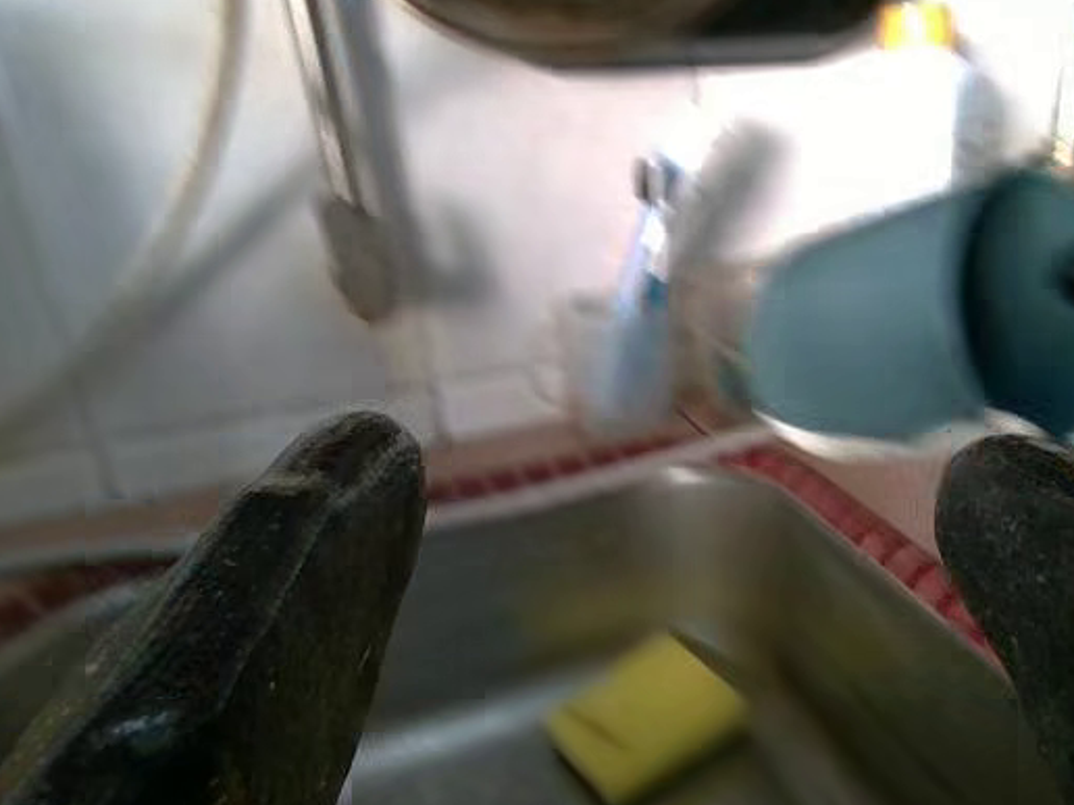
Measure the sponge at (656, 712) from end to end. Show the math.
True size ≈ 9.4 cm
Edge pixels: (578, 773), (710, 672)
Size in the image = √((710 − 578)² + (773 − 672)²) = 166 px
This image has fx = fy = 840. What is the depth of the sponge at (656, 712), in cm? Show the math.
Depth = focal length × true size ÷ size in the image = 840 × 9.4 ÷ 166 = 47.6 cm
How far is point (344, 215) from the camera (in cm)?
41.0
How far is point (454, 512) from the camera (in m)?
0.451
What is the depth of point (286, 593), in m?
0.064
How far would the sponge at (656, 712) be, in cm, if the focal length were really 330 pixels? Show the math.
Depth = focal length × true size ÷ size in the image = 330 × 9.4 ÷ 166 = 18.7 cm
